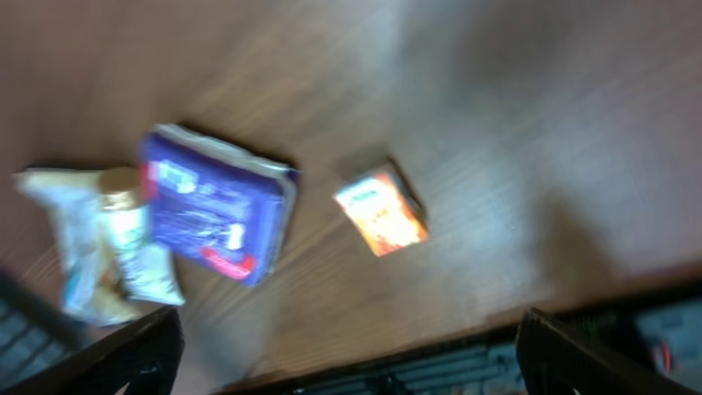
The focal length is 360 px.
the small orange packet_width ... 5.3 centimetres
the small orange packet observed depth ... 29.7 centimetres
